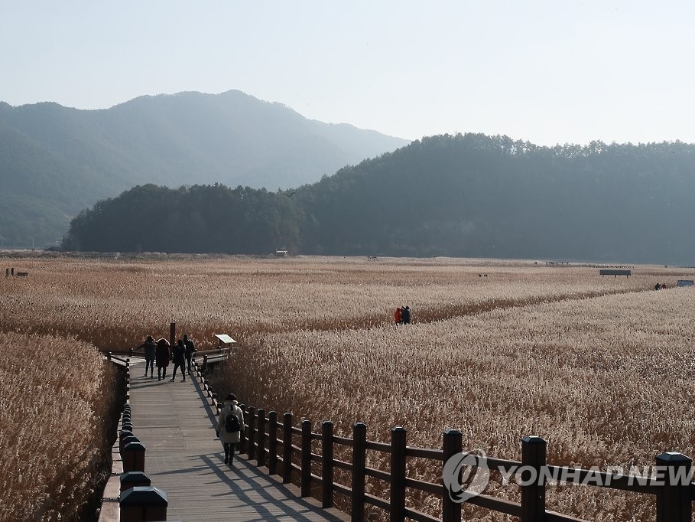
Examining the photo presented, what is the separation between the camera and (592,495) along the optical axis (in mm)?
10975

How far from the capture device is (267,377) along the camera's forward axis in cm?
2194

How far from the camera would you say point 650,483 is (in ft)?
17.6

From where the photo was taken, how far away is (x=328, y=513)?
34.0 ft

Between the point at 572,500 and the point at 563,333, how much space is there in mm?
22631

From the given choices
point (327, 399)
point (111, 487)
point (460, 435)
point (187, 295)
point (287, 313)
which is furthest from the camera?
point (187, 295)

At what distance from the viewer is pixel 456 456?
7314 millimetres

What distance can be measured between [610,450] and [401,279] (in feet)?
210

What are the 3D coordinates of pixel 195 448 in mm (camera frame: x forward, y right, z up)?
(16585, -3082, -3788)

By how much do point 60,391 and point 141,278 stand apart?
161 feet

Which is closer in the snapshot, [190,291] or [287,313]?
[287,313]

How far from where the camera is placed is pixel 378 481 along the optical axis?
41.7 feet

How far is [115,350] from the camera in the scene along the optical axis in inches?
1297

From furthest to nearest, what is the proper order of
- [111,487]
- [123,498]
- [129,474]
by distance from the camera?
1. [111,487]
2. [129,474]
3. [123,498]

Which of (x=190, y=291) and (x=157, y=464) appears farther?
(x=190, y=291)

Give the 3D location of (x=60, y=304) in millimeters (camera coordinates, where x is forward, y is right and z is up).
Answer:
(40996, -14428, -2170)

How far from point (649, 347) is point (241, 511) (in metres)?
21.1

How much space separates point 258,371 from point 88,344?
9291 mm

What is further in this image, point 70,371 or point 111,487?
point 70,371

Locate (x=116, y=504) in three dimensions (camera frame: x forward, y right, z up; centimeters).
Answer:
(937, -265, -279)

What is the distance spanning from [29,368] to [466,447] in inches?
529

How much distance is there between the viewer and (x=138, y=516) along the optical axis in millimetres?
4613

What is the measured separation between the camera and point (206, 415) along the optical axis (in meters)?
20.0
